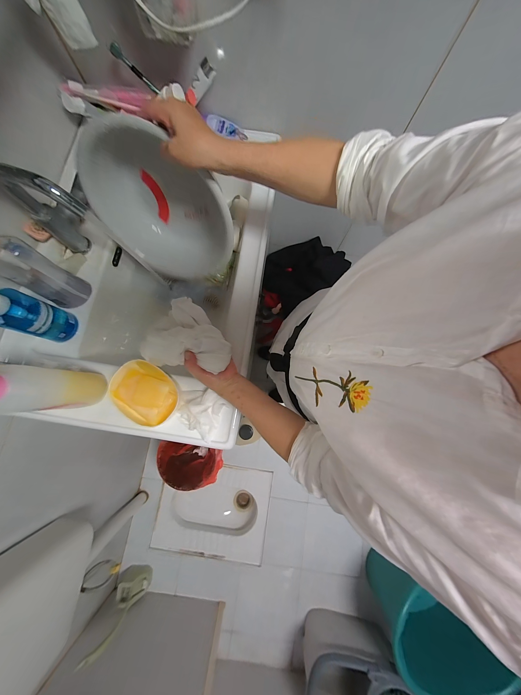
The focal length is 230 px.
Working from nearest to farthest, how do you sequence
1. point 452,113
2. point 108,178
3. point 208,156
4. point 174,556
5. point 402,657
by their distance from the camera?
point 208,156 → point 108,178 → point 452,113 → point 402,657 → point 174,556

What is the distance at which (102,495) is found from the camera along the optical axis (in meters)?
1.055

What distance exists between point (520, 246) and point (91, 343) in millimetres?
704

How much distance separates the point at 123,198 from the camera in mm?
478

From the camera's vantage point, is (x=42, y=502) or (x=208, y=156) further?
(x=42, y=502)

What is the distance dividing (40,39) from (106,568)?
1.526 metres

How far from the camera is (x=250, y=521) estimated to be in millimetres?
1294

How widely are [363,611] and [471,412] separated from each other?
162.5cm

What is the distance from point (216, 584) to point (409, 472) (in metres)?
1.586

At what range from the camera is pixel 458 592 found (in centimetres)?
15.8

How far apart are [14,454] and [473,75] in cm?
180.4

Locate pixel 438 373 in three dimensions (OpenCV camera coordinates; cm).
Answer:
(14.0, 2.0, 17.8)

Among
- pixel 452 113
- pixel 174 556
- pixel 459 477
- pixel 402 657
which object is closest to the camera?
pixel 459 477

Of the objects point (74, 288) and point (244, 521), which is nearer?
point (74, 288)

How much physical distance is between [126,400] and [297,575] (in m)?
1.485

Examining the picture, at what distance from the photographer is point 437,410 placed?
0.173 metres

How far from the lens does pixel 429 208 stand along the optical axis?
22.4 centimetres

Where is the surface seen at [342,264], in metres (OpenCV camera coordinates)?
(0.326, -0.327, 0.900)

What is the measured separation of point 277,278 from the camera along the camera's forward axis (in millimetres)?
988

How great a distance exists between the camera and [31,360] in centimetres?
47.6

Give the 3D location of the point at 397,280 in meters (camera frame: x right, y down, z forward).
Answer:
(0.132, -0.064, 0.219)

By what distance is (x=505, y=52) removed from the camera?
411 millimetres

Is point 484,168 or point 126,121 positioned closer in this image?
point 484,168
